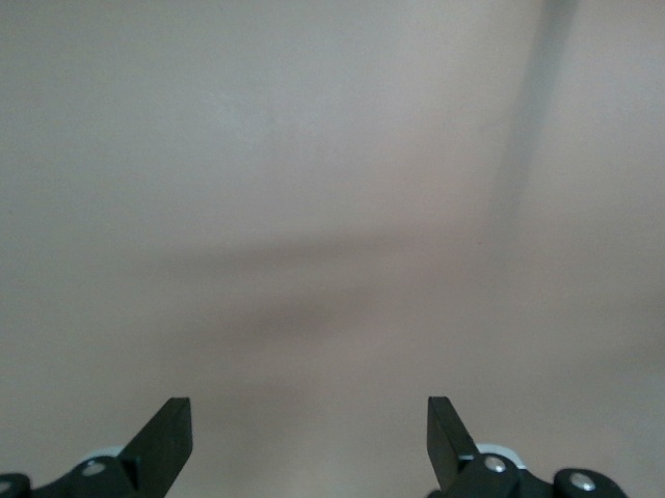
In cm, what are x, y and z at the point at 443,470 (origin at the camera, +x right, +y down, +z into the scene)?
(3.3, 6.8, 12.4)

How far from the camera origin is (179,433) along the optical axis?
140 mm

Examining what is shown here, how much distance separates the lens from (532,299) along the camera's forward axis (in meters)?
0.587

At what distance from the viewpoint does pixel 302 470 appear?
1.995 feet

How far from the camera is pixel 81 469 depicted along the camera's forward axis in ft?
0.335

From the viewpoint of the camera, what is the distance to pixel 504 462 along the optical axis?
0.104 m

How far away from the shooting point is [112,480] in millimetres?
97

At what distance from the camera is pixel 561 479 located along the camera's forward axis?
3.81 inches

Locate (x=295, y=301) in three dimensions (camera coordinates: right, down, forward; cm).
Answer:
(-5.5, 6.5, 54.8)

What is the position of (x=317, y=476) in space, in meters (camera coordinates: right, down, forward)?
(-0.028, 0.342, 0.612)

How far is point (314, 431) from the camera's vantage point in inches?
23.40

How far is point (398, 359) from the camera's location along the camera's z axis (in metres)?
0.583
